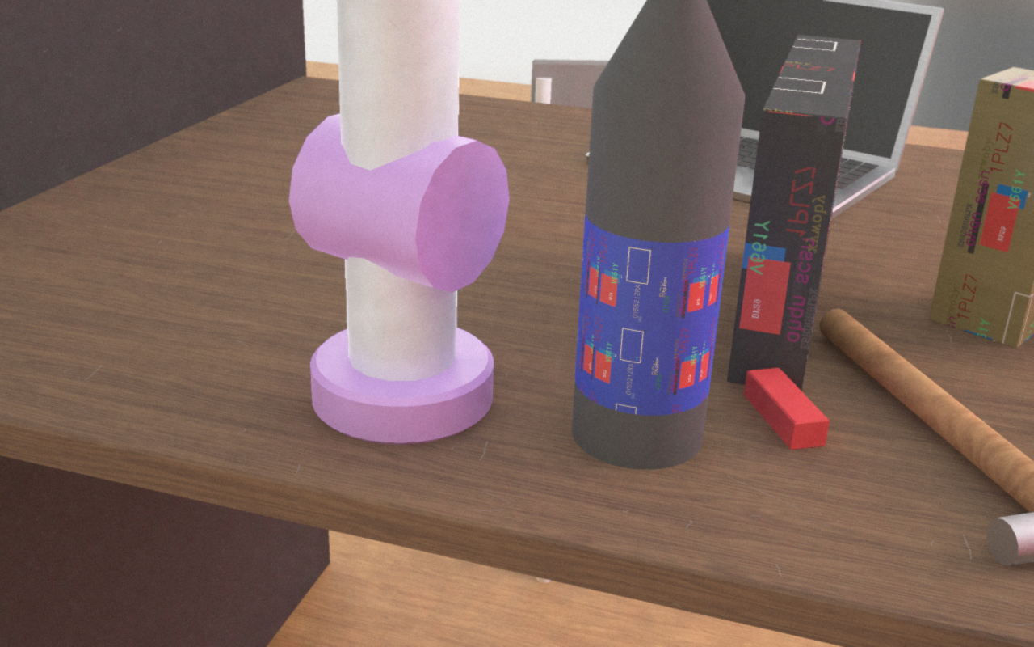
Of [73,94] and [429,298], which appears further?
[73,94]

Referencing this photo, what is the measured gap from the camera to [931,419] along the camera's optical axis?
2.469 ft

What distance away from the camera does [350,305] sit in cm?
72.6

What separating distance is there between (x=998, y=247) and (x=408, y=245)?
49.1cm

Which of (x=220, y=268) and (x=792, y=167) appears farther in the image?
(x=220, y=268)

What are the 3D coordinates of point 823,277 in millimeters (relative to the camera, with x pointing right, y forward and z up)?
(278, 1004, 41)

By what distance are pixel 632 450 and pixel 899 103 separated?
755 millimetres

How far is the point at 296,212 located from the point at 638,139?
22.7 cm

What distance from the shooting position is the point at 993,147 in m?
0.850

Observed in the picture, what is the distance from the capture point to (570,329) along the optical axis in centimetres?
88.9

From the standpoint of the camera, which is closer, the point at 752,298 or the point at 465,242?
the point at 465,242

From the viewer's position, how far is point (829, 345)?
87.8 centimetres

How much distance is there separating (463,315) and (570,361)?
114 millimetres

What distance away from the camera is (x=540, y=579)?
6.556ft

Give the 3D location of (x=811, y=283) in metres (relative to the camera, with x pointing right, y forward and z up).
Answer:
(0.204, 0.767, 0.028)

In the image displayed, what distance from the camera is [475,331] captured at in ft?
2.889

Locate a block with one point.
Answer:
[786, 408]

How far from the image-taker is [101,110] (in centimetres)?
120.8
